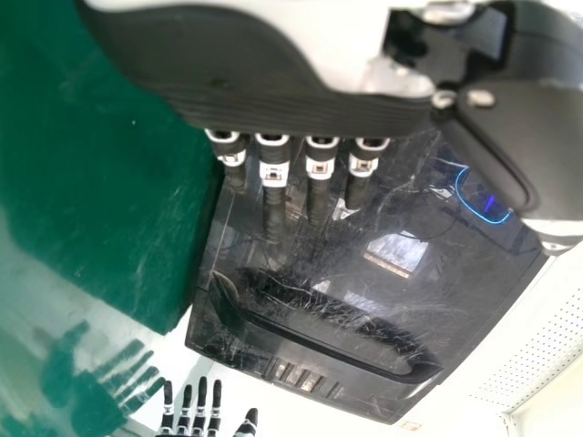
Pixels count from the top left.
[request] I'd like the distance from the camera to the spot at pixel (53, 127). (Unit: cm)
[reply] 9 centimetres
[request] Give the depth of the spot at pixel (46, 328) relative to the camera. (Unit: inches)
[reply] 5 inches
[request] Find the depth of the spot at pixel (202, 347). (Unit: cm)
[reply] 29 centimetres
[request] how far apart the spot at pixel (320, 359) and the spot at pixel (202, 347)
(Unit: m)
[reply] 0.11 metres
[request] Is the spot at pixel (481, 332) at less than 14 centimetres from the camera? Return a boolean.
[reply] false
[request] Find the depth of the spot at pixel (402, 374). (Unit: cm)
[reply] 25 centimetres
